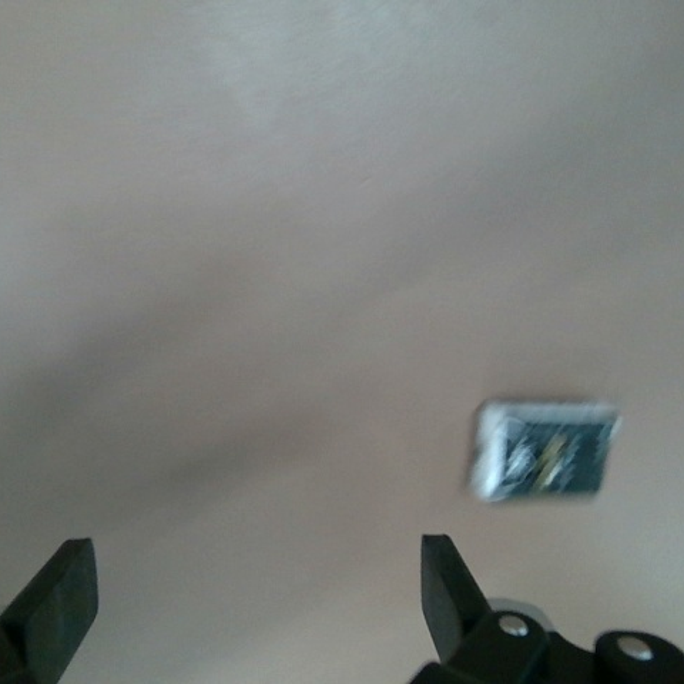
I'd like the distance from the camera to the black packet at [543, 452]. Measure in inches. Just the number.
13.0
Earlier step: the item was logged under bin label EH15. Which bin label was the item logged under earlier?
The item was logged under bin label EH15.
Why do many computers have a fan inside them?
The fan moves air through the computer to carry heat away from parts such as the processor.
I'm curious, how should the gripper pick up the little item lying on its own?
Gently, by its opposite edges
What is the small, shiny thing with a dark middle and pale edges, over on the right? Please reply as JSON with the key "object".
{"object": "small shiny packet"}
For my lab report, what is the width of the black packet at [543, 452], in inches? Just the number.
3.3
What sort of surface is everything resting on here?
It's a plain, smooth, pale greyish-beige surface with soft shadows across it.
